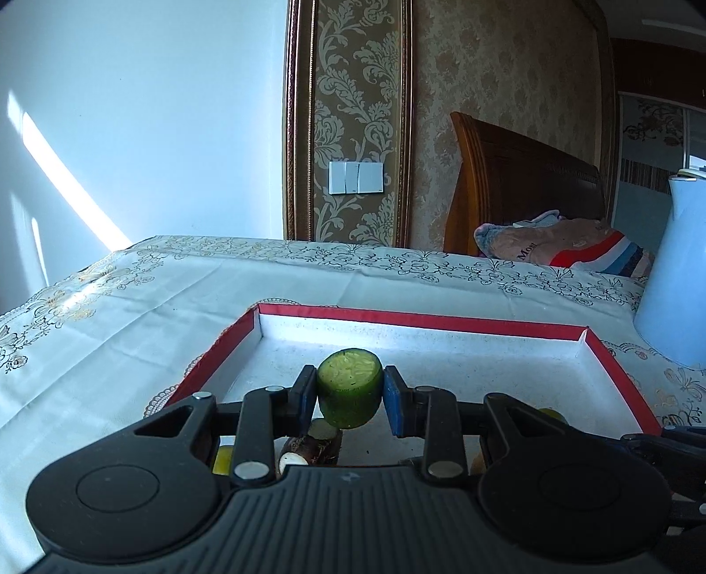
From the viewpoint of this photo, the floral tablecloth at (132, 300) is 360 mm away.
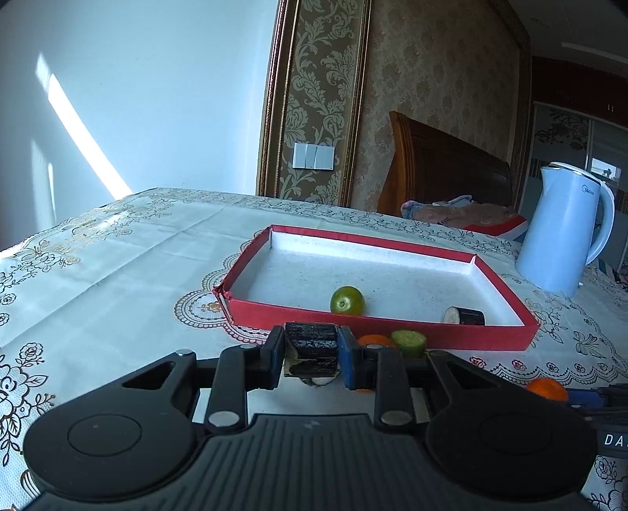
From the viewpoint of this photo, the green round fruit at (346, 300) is 265 mm away.
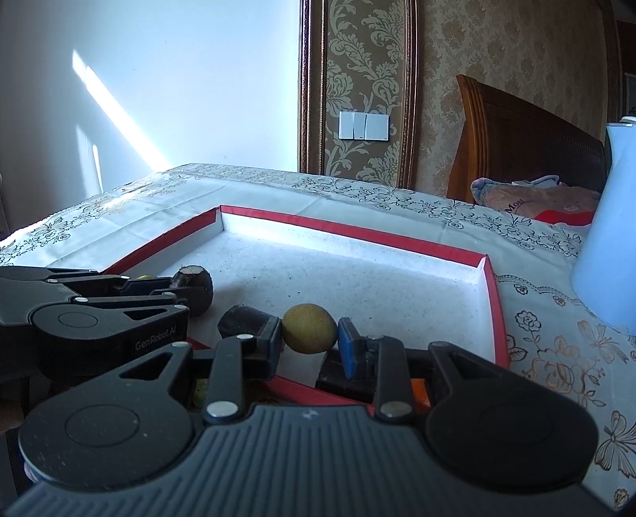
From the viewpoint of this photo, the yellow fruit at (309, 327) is 135 mm away.
